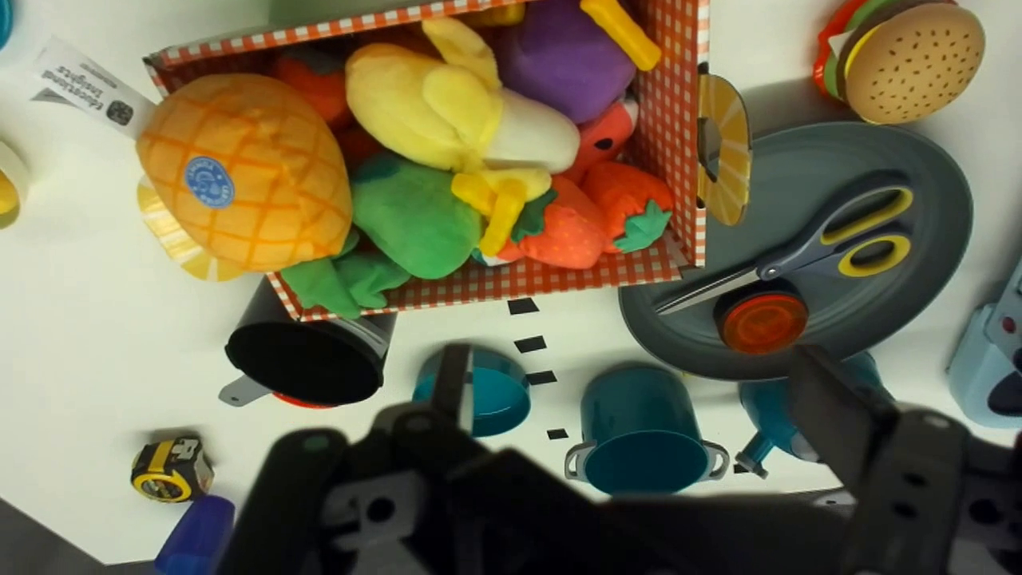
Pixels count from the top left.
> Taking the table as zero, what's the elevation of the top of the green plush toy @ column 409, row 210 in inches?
5.1
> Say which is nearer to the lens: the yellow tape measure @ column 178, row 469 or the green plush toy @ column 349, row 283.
green plush toy
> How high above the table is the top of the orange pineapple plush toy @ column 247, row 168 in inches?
6.2
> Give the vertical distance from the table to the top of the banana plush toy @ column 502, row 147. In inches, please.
4.6
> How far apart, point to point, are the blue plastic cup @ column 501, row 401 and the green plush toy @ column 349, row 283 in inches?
12.0
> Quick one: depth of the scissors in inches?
17.5
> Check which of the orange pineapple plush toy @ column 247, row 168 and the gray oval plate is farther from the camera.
gray oval plate
